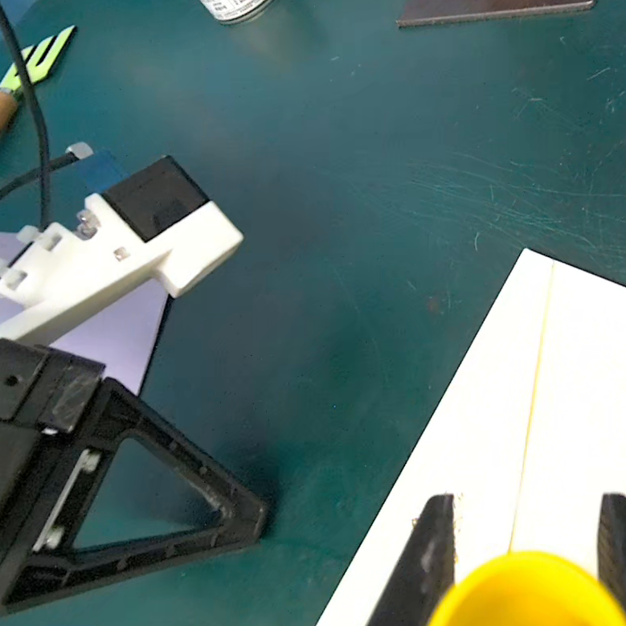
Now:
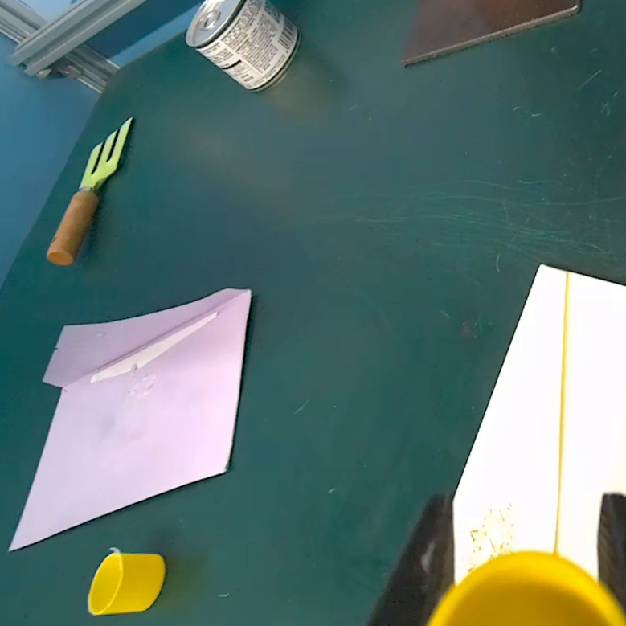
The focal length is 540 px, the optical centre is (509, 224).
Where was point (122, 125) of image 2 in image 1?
[61, 32]
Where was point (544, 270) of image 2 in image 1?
[528, 255]
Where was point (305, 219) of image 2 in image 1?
[264, 163]
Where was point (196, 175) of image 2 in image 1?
[142, 97]
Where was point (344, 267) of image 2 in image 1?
[302, 219]
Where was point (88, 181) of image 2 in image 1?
[10, 82]
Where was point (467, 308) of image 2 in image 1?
[437, 281]
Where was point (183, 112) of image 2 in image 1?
[138, 30]
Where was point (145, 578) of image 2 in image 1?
hidden
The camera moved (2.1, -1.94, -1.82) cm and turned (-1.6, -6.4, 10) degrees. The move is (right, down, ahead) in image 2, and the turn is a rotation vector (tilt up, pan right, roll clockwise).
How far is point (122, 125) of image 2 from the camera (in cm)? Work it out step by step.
In image 1: (61, 32)
Lens distortion: small, but non-square pixels can throw off triangulation
Depth by eye ≈ 63.5 cm
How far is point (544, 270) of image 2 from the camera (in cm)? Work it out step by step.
In image 1: (528, 255)
Lens distortion: small
Without the rotation = (528, 255) rotated by (1.6, 6.4, -10) degrees = (592, 231)
Shift in x = 592 - 544 = 48 px
Pixels from centre = 592 - 509 = 83 px
Depth = (focal length * move right - pixels from centre * move ahead) / shift = (540 * 2.1 - 83 * (-1.82)) / 48 = (1134 - (-151.06)) / 48 = 1285.06 / 48 = 26.8 cm
